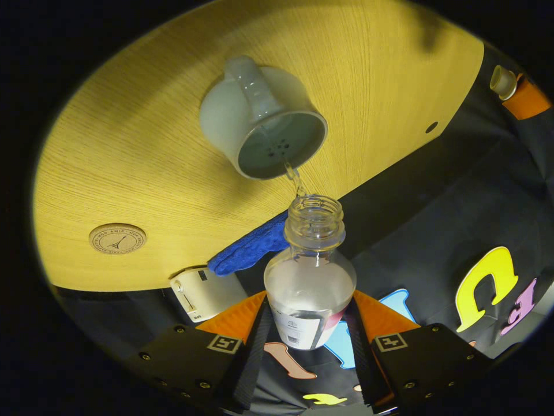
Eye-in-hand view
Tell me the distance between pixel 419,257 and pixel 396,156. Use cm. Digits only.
31.6
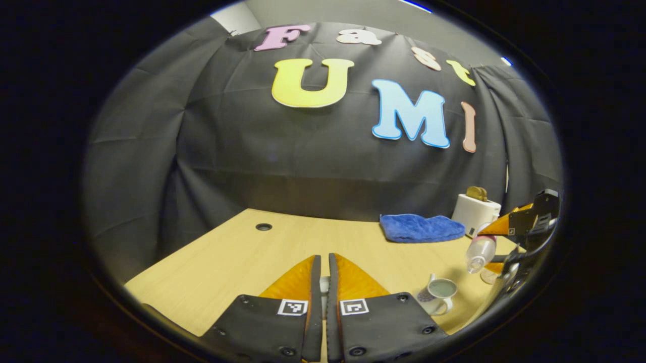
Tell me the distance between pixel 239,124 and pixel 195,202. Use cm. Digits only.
44.5
